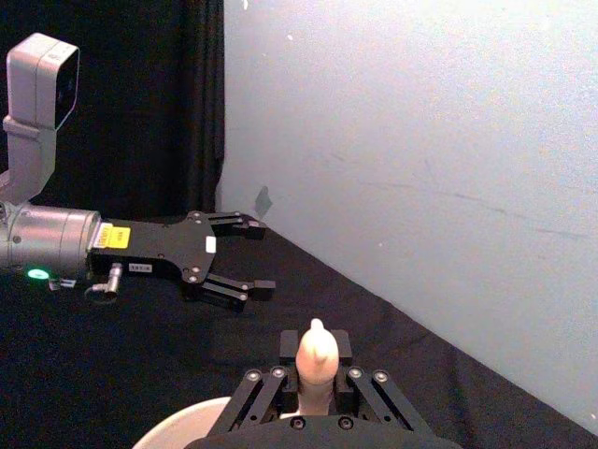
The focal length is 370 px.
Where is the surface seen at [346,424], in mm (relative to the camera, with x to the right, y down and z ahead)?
(13, 53, 97)

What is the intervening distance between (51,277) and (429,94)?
441 millimetres

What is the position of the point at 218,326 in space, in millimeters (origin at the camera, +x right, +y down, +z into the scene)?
(-93, 120, 433)

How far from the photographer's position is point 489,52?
38.8 centimetres

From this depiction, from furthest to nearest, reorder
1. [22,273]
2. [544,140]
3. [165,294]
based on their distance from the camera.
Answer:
[165,294], [544,140], [22,273]

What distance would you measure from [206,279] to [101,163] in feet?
2.245

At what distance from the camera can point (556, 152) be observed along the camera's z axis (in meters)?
0.349

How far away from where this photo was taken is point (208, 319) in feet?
1.461

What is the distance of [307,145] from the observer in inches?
25.67

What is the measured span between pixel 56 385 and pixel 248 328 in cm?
19.3

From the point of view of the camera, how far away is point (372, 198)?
54.4 cm

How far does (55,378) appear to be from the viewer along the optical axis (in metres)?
0.329

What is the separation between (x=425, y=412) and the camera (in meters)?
0.338

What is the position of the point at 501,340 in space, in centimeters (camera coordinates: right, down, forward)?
(22.9, 13.0, 40.9)

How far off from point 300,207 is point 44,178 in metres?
0.476

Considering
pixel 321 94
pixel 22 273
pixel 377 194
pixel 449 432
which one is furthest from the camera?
pixel 321 94

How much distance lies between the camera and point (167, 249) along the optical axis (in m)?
0.305

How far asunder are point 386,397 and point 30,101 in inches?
9.09

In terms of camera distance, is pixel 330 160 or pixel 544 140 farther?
pixel 330 160

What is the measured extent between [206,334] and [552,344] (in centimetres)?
36.4

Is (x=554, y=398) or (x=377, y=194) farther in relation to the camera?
(x=377, y=194)

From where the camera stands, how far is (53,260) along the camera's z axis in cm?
27.5

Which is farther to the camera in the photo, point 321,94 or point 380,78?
point 321,94
